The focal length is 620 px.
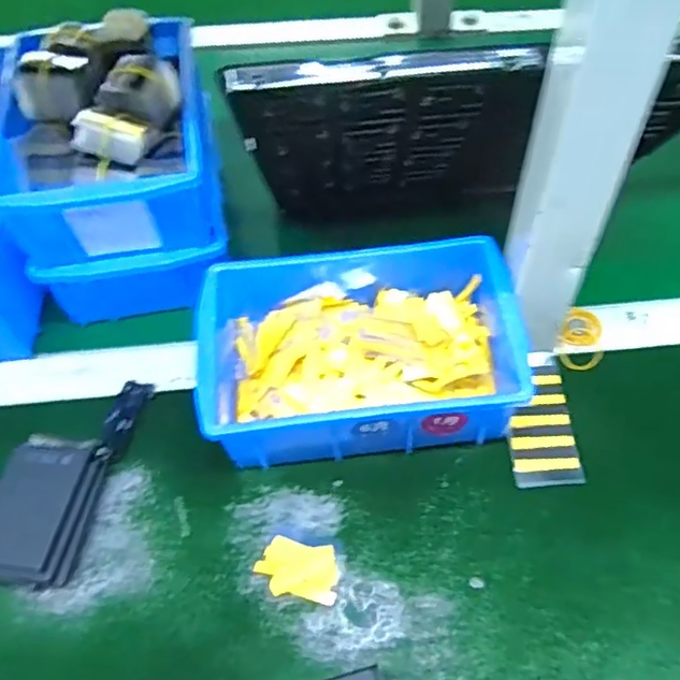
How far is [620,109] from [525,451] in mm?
212

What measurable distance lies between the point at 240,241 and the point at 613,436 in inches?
15.58

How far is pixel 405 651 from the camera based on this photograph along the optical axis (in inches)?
13.07

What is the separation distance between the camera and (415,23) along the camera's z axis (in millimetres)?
734

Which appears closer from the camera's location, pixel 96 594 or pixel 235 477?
pixel 96 594

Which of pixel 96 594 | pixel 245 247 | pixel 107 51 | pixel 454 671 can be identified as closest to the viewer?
pixel 454 671

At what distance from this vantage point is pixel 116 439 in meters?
0.420

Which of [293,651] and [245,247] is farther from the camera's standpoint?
[245,247]

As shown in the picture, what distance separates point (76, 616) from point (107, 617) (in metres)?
0.020

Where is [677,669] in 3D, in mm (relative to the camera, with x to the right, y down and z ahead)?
(189, 185, 315)

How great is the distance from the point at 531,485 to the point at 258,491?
178mm

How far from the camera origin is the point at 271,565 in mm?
367

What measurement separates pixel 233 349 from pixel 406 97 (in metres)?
0.200

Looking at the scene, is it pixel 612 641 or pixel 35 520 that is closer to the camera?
pixel 612 641

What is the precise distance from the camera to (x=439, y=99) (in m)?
0.366

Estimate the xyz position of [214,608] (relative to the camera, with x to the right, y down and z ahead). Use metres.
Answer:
(-0.073, 0.159, 0.355)

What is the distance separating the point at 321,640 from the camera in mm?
339

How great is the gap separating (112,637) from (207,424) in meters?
0.134

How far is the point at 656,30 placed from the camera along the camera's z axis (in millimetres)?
270

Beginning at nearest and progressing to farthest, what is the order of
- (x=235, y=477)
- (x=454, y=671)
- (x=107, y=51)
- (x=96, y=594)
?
(x=454, y=671) < (x=96, y=594) < (x=235, y=477) < (x=107, y=51)

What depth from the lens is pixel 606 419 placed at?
41.7cm

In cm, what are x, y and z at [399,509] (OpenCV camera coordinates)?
(3.9, 11.0, 38.6)

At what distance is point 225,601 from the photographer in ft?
1.172
